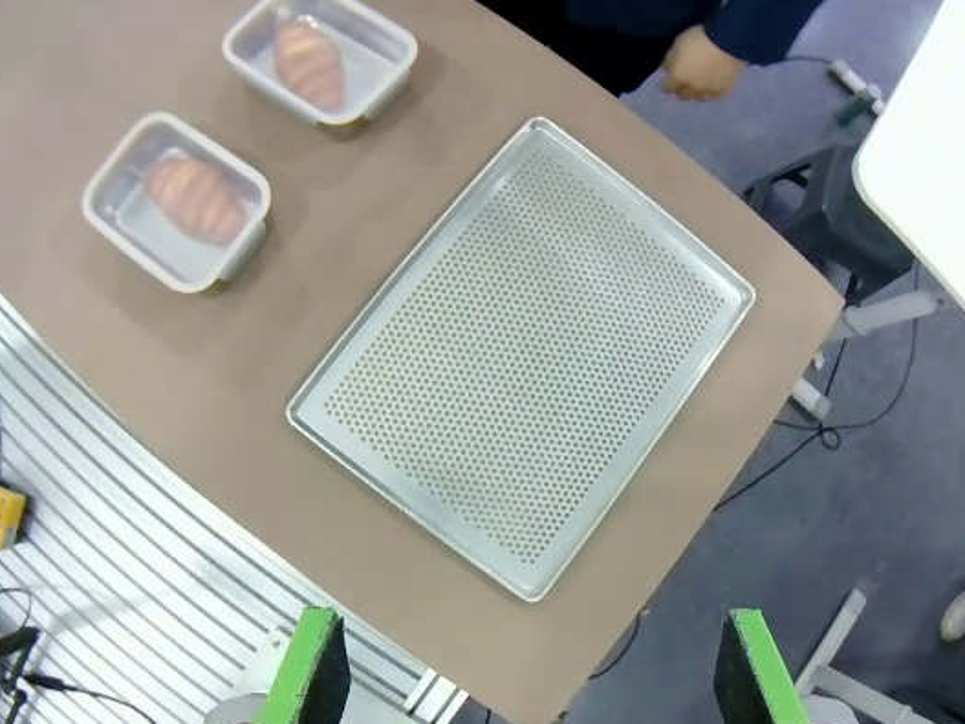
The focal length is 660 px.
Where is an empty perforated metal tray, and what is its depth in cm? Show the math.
Position in the image: (524, 352)
Edges: (406, 511), (650, 202)
Apparent size = √((650 − 406)² + (511 − 202)²) = 394 px
Physical size ≈ 40.7 cm
Distance = focal length × physical size ÷ apparent size = 660 × 40.7 ÷ 394 = 68.2 cm
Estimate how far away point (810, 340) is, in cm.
70.2
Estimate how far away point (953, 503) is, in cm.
175.2
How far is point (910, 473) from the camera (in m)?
1.726
